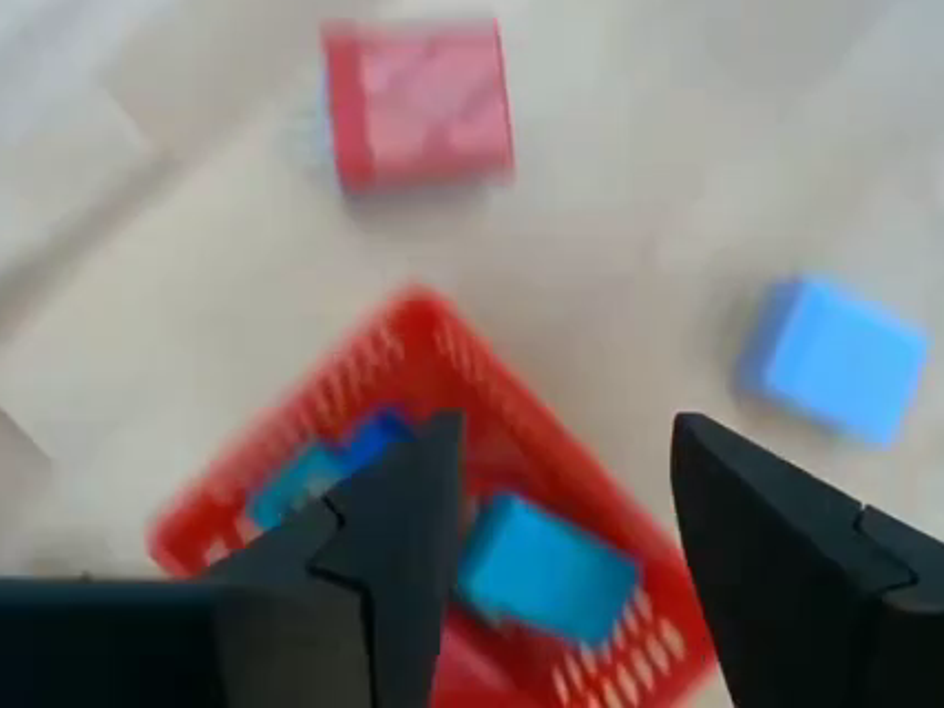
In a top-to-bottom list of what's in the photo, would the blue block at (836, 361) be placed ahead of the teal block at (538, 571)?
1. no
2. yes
2.
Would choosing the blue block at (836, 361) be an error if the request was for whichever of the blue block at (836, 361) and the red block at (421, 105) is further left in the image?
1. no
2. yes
2.
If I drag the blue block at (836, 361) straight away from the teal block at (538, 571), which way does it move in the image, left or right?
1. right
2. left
1.
